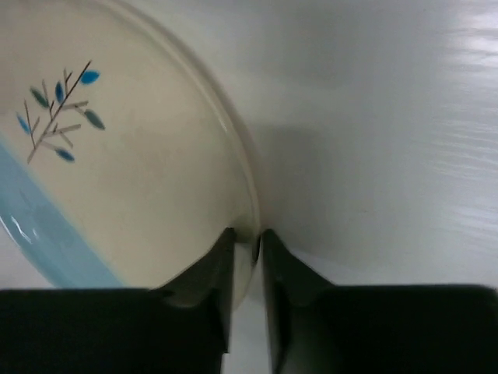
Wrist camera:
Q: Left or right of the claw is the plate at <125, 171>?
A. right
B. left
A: B
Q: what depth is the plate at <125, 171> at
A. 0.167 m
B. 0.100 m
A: A
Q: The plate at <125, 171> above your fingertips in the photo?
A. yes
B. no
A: A
